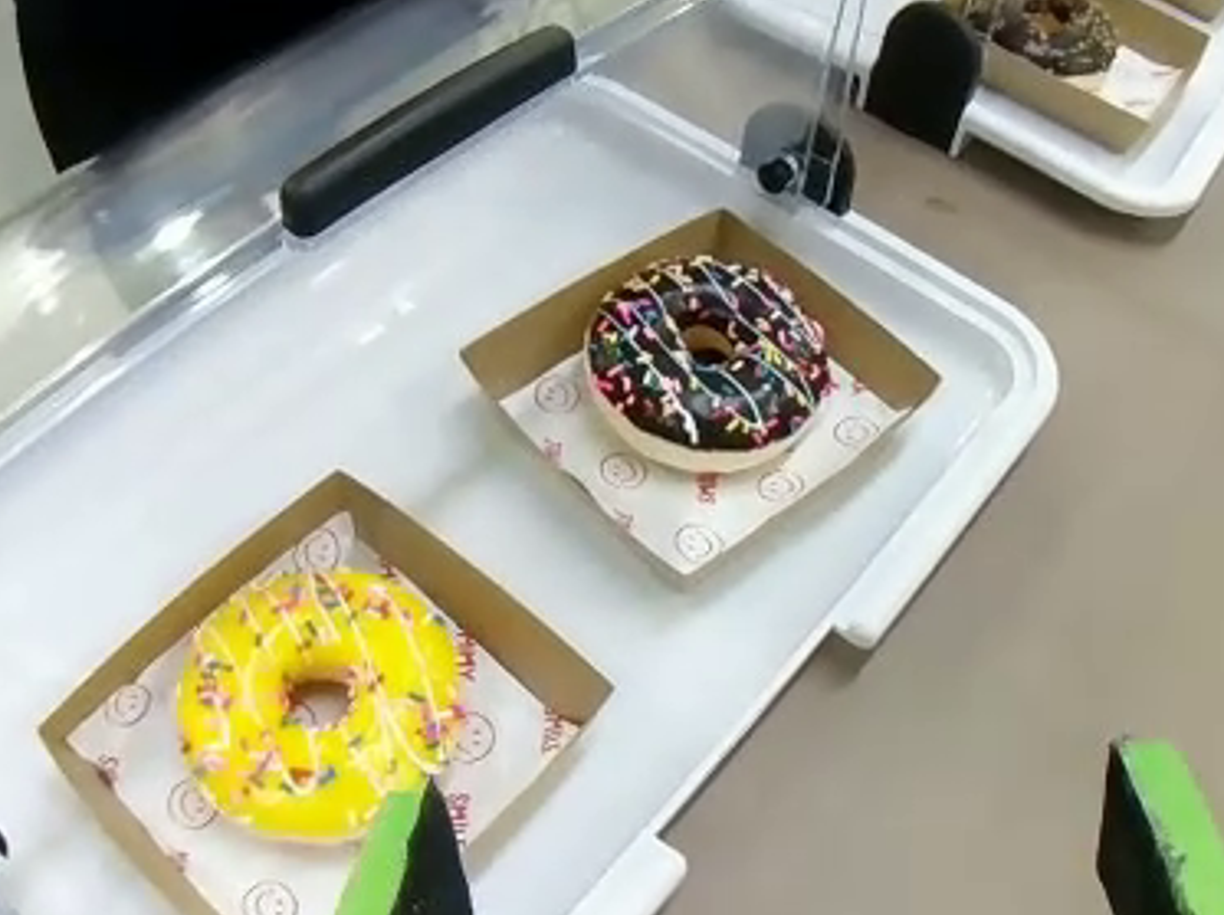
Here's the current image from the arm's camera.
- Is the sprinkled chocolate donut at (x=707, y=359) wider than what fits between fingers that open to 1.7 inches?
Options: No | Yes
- Yes
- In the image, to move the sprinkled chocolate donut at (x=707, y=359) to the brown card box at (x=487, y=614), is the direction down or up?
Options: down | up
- down
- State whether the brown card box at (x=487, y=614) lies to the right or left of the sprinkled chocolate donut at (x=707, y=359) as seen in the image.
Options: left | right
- left
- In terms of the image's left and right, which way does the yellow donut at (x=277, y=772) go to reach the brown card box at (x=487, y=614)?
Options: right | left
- right
